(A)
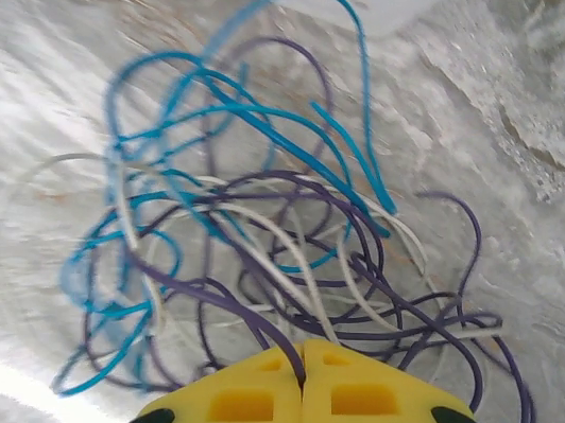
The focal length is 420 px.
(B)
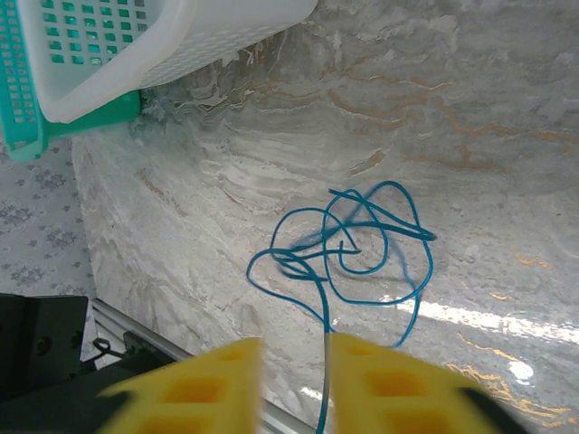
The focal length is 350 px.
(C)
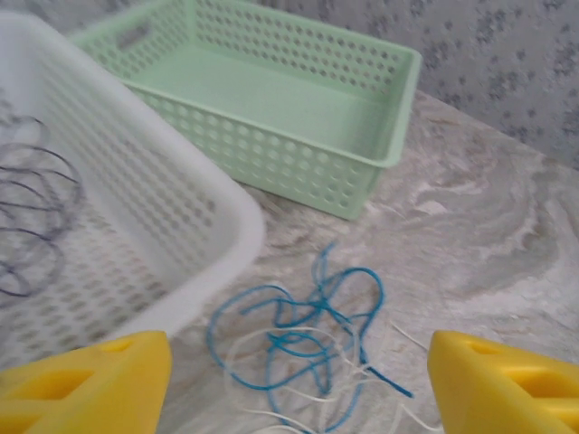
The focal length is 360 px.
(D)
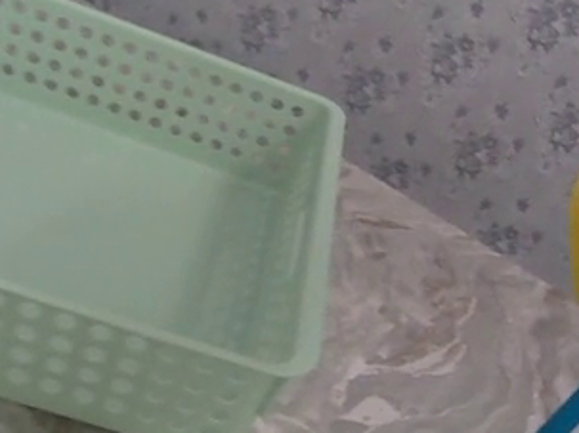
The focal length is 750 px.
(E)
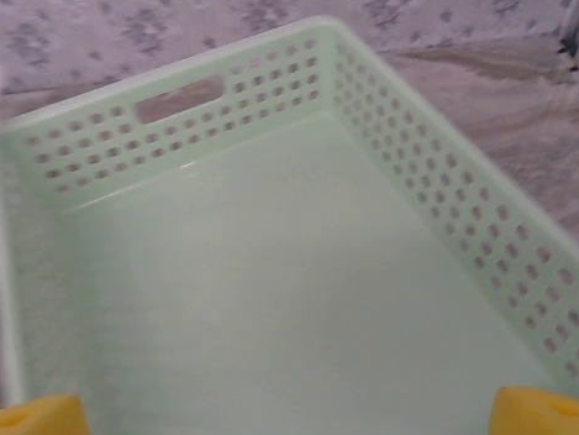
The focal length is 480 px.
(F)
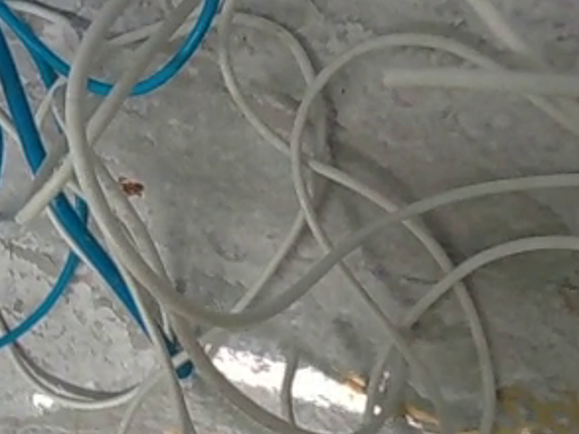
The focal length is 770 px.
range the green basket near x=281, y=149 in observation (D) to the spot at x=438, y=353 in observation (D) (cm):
17.7
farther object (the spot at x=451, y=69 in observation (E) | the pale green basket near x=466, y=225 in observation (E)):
spot at x=451, y=69 in observation (E)
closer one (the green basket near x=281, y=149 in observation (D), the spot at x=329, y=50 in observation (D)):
green basket near x=281, y=149 in observation (D)
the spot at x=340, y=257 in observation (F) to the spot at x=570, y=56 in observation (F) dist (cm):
4.6
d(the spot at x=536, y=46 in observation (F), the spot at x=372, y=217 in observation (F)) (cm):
3.6
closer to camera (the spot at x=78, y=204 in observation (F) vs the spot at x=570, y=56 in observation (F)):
spot at x=570, y=56 in observation (F)
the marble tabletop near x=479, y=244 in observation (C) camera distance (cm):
35.3
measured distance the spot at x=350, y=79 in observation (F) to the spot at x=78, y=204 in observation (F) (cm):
5.9
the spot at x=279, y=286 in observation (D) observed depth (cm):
41.3
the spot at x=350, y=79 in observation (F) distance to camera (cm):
12.6
